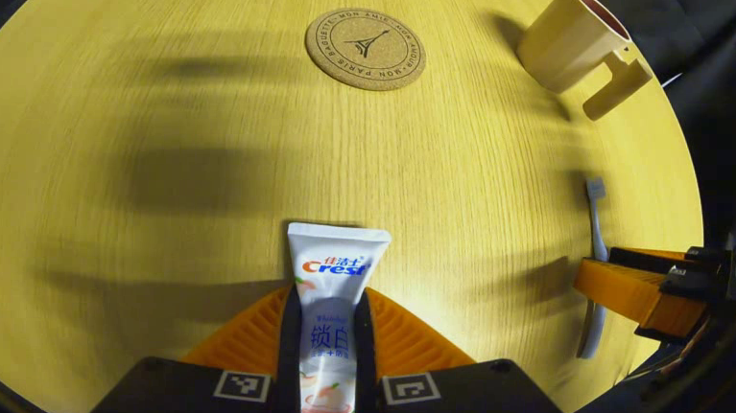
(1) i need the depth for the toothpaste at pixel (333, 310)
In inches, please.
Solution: I'd say 5 inches.
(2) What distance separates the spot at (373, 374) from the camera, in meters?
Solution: I'd say 0.09 meters.
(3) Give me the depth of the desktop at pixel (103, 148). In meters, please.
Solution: It's roughly 0.13 meters from the lens.
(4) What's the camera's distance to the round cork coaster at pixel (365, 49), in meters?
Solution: Approximately 0.19 meters.
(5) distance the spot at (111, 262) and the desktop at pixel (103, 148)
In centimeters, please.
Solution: ~8 centimeters
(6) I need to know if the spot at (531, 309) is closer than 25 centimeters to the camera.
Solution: Yes.
